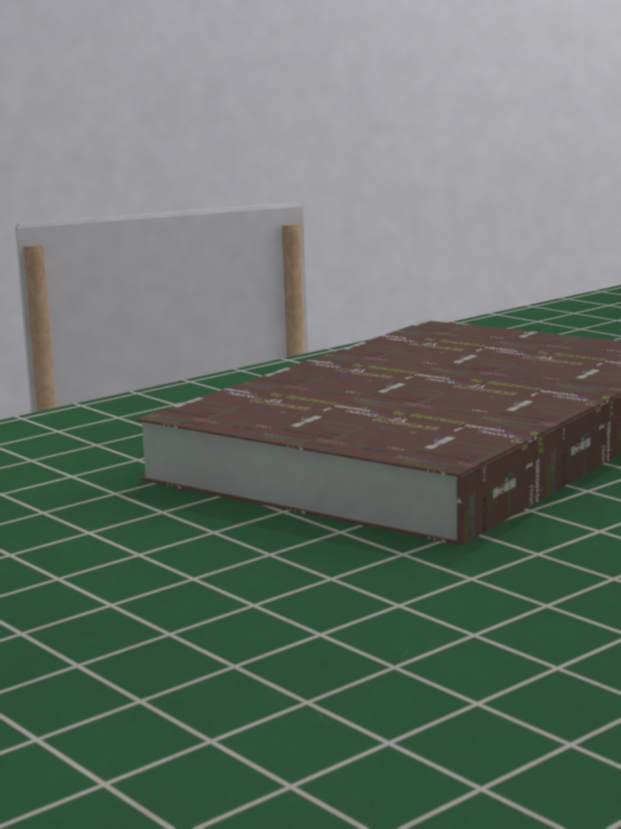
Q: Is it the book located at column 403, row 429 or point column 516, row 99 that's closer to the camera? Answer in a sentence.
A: Of the book located at column 403, row 429 and point column 516, row 99, the camera is closer to the book located at column 403, row 429.
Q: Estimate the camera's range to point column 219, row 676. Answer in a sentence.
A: Looking through the camera, point column 219, row 676 is about 0.48 m away.
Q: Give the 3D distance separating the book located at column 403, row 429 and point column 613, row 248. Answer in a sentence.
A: Measured point to point, the book located at column 403, row 429 and point column 613, row 248 are 2.64 m apart.
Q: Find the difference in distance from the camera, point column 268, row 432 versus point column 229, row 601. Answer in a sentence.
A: The depth of point column 268, row 432 exceeds that of point column 229, row 601 by 0.11 m.
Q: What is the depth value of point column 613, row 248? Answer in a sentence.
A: From the lens, point column 613, row 248 is about 3.19 m away.
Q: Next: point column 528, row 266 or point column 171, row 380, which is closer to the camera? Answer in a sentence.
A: Of point column 528, row 266 and point column 171, row 380, the lower depth value goes to point column 171, row 380.
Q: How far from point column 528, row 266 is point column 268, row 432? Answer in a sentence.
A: The distance from point column 268, row 432 to point column 528, row 266 is 2.55 m.
